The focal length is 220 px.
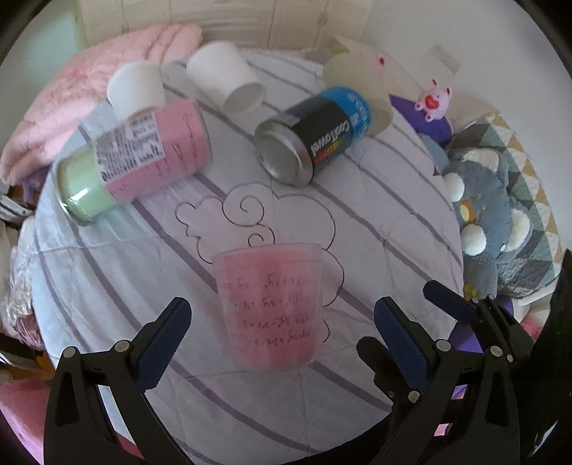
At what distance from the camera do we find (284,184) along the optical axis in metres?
0.195

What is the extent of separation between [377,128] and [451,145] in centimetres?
70.0

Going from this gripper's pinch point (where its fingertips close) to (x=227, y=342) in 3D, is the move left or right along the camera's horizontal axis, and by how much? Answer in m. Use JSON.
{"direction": "left", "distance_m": 0.038}

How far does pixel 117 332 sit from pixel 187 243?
9.6cm

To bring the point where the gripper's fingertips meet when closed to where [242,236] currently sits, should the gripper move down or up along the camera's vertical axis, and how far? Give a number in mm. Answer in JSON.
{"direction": "up", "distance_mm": 34}

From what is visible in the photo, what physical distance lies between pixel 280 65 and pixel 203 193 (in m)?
0.266

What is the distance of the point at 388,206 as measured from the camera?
207mm

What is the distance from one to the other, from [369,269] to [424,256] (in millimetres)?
74

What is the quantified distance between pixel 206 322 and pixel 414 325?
13.1cm

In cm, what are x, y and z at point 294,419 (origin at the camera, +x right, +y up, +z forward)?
(1.0, -13.9, 12.3)

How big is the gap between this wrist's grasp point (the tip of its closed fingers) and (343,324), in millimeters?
66

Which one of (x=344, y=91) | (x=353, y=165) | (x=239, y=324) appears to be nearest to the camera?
(x=239, y=324)

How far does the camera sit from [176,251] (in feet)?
0.517

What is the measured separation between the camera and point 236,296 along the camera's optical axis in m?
0.110

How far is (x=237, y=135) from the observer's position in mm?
208

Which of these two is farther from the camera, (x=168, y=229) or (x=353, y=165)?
(x=353, y=165)

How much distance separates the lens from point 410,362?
0.065 meters

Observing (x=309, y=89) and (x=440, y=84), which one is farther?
(x=440, y=84)

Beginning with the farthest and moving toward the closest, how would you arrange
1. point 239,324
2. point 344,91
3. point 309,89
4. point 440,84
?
point 440,84, point 309,89, point 344,91, point 239,324

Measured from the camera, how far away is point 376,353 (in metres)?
0.098

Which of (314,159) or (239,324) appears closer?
(239,324)

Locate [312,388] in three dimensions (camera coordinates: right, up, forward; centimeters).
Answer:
(2.4, -11.5, 13.5)

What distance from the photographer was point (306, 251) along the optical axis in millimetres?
114

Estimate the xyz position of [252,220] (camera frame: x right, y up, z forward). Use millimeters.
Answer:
(-23, 12, 178)

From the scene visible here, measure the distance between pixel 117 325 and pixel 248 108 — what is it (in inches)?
9.69

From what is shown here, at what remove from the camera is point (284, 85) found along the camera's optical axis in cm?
25.5

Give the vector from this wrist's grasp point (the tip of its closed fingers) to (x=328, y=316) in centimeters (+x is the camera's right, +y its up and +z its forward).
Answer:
(3.6, -2.7, 2.8)
